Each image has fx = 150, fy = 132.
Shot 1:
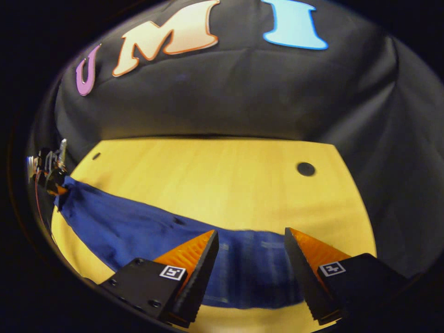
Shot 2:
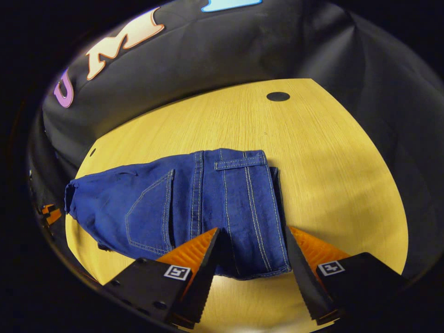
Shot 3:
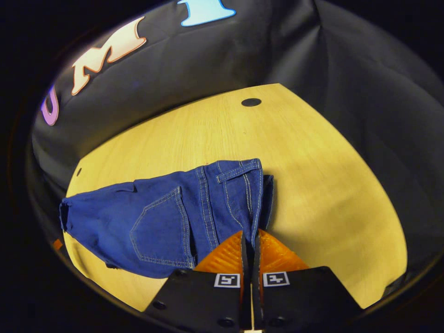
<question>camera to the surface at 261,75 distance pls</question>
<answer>Around 42.1 cm</answer>
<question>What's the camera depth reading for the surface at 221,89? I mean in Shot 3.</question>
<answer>Around 46.1 cm</answer>
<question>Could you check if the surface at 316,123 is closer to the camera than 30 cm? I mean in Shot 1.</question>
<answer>No</answer>
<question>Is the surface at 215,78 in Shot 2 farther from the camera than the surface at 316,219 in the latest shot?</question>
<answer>Yes</answer>
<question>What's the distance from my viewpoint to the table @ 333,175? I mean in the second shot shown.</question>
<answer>Around 16.1 cm</answer>
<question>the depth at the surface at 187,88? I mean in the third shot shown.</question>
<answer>Around 43.4 cm</answer>
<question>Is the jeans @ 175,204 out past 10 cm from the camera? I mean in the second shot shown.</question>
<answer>Yes</answer>
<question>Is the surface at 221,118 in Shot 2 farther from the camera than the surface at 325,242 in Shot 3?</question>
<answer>Yes</answer>
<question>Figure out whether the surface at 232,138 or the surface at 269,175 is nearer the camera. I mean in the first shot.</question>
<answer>The surface at 269,175</answer>
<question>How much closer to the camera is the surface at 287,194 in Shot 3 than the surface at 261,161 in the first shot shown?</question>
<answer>21.3 cm</answer>
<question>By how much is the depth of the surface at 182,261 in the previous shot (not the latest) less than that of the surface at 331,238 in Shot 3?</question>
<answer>4.4 cm</answer>
